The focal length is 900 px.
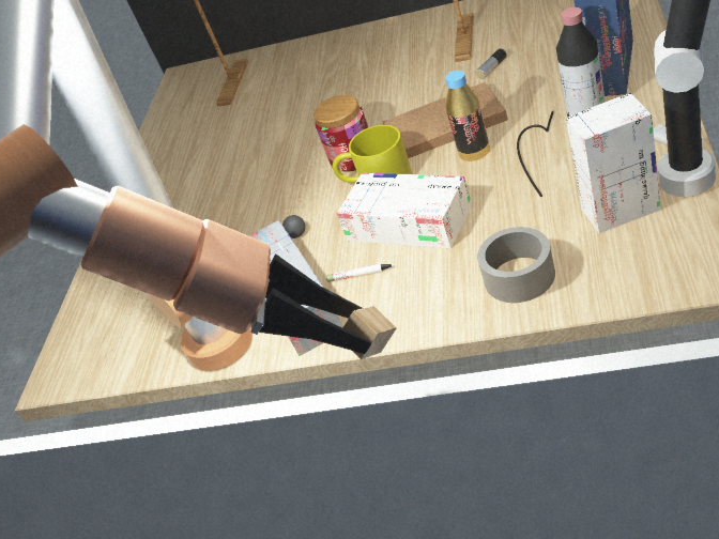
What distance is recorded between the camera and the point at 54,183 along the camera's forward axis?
70.9cm

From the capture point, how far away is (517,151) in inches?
55.78

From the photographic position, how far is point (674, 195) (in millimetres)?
1235

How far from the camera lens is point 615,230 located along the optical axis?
1.226 meters

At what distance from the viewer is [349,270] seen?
4.369ft

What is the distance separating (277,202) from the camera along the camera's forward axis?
4.961 ft

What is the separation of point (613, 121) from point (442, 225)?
276mm

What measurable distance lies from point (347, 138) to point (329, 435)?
27.22 inches

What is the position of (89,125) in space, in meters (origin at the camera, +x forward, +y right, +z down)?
(0.965, -0.284, -0.151)

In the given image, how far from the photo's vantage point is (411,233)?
1.310 meters

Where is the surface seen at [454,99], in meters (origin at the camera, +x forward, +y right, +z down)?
(1.372, 0.144, -0.258)

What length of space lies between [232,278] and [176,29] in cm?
135.1

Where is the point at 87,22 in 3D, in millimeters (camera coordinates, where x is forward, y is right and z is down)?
(902, -267, -243)

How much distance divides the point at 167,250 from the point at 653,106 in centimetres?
94.6

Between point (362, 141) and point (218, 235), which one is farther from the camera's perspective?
point (362, 141)

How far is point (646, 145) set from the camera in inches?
45.48

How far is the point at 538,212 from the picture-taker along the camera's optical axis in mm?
1301

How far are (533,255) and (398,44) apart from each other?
72.4cm

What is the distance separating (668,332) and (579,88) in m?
0.860
